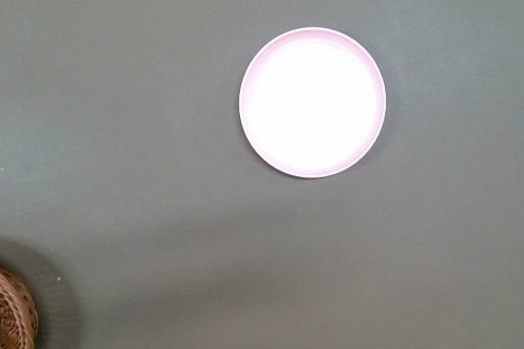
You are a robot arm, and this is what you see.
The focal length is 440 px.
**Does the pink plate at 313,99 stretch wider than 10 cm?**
Yes

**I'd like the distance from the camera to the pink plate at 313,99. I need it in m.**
Approximately 0.597 m

